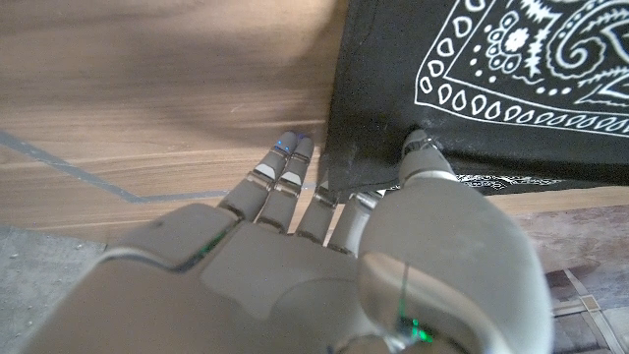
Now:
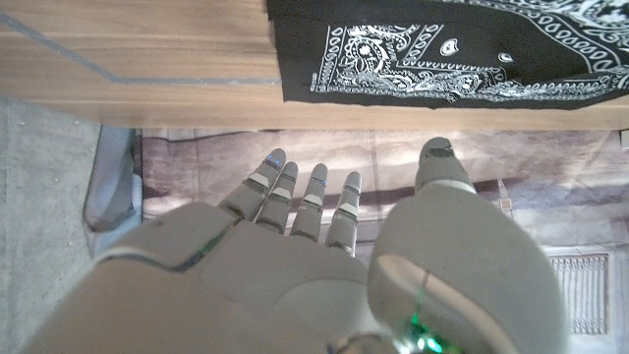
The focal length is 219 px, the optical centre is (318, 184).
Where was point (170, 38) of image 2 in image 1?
[205, 153]
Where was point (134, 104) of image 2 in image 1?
[147, 222]
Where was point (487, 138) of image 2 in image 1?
[529, 222]
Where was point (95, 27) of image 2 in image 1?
[126, 149]
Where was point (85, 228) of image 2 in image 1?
out of view
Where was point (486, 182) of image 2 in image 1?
[551, 274]
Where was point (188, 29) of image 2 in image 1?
[228, 142]
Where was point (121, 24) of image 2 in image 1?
[155, 143]
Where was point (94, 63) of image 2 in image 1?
[115, 185]
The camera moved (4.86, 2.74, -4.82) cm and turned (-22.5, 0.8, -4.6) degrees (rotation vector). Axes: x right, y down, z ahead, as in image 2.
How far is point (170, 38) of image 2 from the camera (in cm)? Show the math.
In image 1: (205, 153)
Lens distortion: small, but non-square pixels can throw off triangulation
Estimated depth: about 21.6 cm
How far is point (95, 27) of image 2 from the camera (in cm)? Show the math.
In image 1: (126, 149)
Lens distortion: small, but non-square pixels can throw off triangulation
Estimated depth: about 19.9 cm
